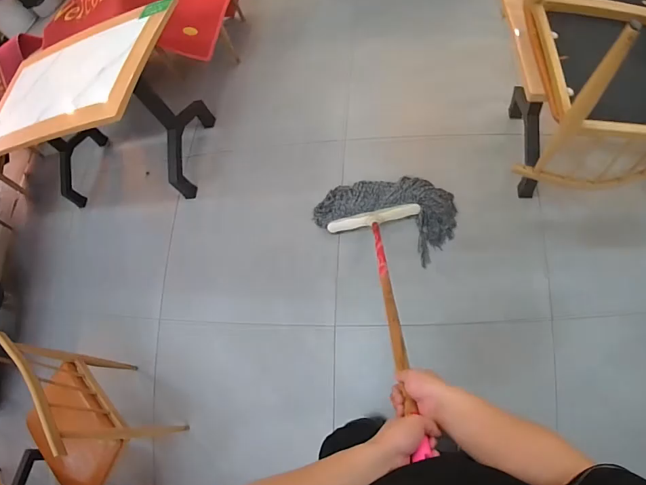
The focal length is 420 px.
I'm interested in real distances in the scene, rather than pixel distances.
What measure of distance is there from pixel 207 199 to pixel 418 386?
140.6cm

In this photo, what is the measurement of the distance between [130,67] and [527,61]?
3.862 feet

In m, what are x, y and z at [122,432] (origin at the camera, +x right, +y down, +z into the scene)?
(-0.639, 0.563, 1.070)

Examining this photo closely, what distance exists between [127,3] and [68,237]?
1191 mm

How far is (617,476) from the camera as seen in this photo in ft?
3.278

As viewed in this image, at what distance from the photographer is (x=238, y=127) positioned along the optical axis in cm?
183.8

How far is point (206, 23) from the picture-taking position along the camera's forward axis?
1.597 m

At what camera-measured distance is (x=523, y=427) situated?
0.402 meters

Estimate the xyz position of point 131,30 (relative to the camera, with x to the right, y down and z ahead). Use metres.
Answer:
(-0.737, -0.762, 1.272)

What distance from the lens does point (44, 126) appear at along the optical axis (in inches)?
47.17

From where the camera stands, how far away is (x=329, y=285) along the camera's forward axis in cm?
152.6

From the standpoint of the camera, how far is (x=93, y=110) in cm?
115.5

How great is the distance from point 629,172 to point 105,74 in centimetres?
165.0

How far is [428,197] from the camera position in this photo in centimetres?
149.5

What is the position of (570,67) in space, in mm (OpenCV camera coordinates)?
(591, -441, 822)

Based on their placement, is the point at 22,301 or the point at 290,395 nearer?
the point at 290,395

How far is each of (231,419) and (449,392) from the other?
3.579 feet

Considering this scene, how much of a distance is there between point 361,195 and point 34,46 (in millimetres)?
2000

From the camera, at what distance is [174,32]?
1573 millimetres
